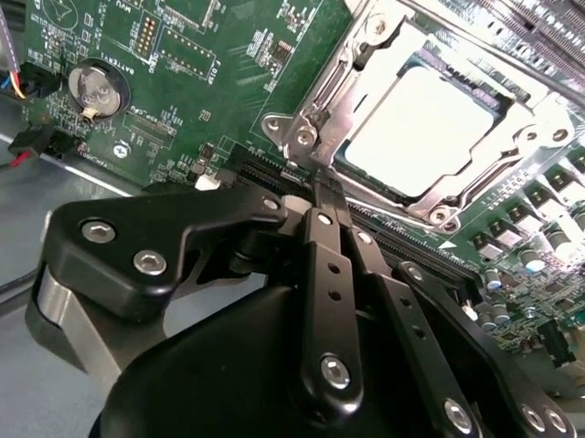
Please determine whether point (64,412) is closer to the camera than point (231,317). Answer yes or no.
No
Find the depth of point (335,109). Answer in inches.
5.1 inches
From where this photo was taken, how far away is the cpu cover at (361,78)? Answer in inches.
4.8 inches
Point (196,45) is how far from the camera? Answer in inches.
5.1 inches
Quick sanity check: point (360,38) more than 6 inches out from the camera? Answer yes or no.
No
